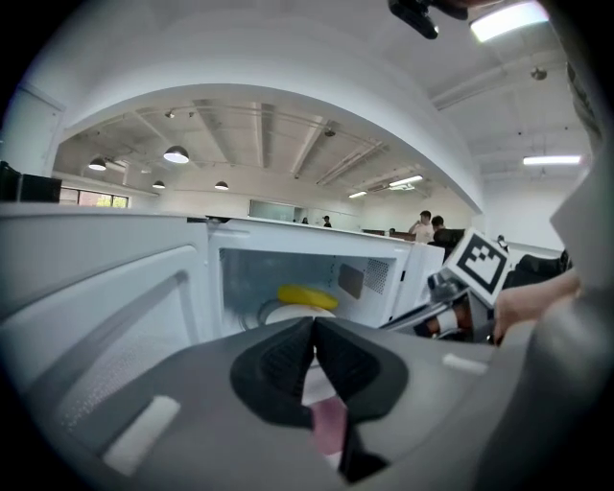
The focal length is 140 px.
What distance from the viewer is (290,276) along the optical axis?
44.8 cm

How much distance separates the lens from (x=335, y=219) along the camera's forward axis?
584.6cm

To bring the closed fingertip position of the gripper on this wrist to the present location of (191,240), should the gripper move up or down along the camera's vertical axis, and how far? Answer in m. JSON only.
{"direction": "up", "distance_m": 0.058}

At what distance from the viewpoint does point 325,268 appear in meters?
0.486

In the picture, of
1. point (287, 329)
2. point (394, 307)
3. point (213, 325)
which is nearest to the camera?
point (287, 329)

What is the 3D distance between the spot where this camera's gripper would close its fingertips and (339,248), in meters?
0.103

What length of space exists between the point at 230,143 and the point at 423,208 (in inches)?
246.00

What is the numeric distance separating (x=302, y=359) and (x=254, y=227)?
0.430 ft

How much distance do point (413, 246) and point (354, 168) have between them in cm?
470.7

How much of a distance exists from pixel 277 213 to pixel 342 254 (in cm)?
557.4

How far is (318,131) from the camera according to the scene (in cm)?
271.6

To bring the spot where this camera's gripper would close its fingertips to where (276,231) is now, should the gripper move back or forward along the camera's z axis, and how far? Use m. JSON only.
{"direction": "forward", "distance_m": 0.051}

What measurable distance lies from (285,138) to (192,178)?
3779 millimetres

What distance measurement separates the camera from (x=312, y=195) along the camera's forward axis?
5.513 meters

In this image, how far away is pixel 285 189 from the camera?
5.237 meters

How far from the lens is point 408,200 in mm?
4418

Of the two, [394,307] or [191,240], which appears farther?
[394,307]

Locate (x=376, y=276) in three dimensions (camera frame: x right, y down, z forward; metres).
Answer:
(0.142, 0.066, 0.285)

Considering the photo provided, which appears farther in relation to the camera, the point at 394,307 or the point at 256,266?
the point at 256,266

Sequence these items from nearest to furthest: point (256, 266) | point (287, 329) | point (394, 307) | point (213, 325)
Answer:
point (287, 329) < point (213, 325) < point (394, 307) < point (256, 266)

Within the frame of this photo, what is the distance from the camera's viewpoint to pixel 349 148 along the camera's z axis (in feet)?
10.754

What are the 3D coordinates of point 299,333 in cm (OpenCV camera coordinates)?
(-0.6, 5.8, 8.7)

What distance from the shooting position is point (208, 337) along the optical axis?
129mm

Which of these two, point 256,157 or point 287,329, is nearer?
point 287,329

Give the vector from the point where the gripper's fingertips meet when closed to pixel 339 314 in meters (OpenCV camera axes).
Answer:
(0.077, 0.141, 0.273)

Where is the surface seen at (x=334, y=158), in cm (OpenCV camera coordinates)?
(74.0, -256.3, 386.0)

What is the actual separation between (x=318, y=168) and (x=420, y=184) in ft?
10.986
